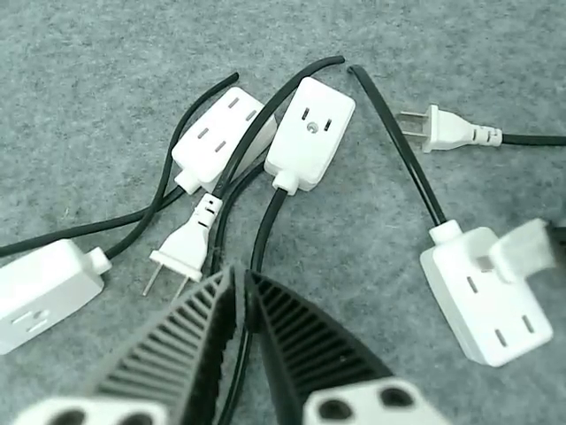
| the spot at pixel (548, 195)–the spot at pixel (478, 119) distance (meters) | 0.045 |
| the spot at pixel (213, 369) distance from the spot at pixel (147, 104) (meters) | 0.142 |
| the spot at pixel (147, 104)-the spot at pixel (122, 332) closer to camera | spot at pixel (122, 332) |
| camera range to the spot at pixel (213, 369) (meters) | 0.094 |
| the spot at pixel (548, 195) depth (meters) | 0.178 |
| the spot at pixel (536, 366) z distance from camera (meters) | 0.154 |
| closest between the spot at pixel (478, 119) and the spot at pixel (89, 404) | spot at pixel (89, 404) |
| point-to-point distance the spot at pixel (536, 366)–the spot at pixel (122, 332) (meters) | 0.159 |
